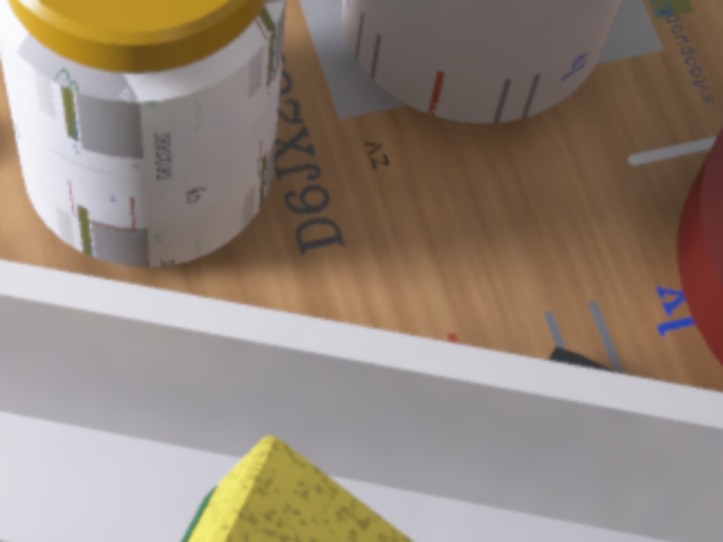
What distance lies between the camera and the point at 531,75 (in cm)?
45.8

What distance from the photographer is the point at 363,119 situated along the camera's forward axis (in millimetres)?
480

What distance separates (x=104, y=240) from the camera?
1.424 feet

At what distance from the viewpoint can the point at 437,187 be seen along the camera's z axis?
0.472 metres

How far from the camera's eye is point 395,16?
0.449 meters
